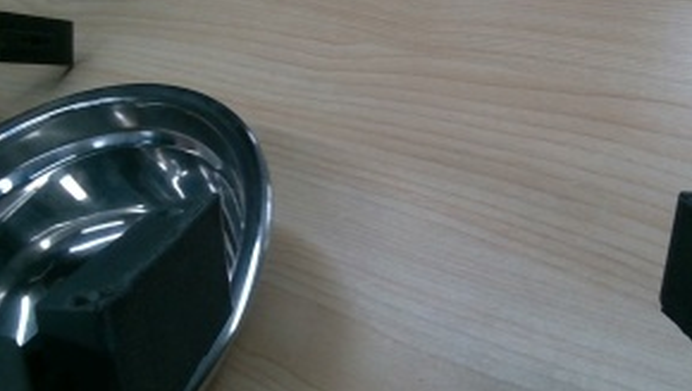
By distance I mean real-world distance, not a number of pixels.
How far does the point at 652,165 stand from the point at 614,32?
72 mm

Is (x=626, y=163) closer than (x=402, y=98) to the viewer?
Yes

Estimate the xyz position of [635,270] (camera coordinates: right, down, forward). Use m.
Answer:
(0.085, 0.022, 0.144)

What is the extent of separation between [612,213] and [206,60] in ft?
0.658

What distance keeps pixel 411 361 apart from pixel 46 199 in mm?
142

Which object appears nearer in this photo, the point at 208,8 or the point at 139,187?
the point at 139,187

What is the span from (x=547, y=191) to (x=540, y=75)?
0.058m

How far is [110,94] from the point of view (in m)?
0.189

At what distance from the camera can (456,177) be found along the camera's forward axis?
0.597ft

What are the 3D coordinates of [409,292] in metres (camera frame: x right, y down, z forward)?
(0.020, 0.030, 0.161)

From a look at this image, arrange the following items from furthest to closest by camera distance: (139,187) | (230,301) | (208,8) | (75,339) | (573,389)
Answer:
(208,8)
(139,187)
(573,389)
(230,301)
(75,339)

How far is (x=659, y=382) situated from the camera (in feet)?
0.414

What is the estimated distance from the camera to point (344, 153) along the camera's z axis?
20.3cm

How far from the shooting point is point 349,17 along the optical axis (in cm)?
25.7

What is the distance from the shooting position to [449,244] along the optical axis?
0.167 meters

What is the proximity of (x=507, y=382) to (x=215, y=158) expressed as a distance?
0.364 ft

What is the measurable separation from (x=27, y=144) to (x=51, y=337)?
15.4 centimetres

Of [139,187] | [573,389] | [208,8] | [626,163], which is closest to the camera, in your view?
[573,389]

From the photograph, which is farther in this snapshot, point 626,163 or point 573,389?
point 626,163

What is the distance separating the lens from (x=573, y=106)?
18.7 centimetres

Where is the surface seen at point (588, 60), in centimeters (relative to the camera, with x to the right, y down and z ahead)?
(9.8, -5.4, 19.8)

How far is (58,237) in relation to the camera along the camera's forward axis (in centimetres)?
19.7

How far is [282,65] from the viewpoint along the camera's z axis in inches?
9.73
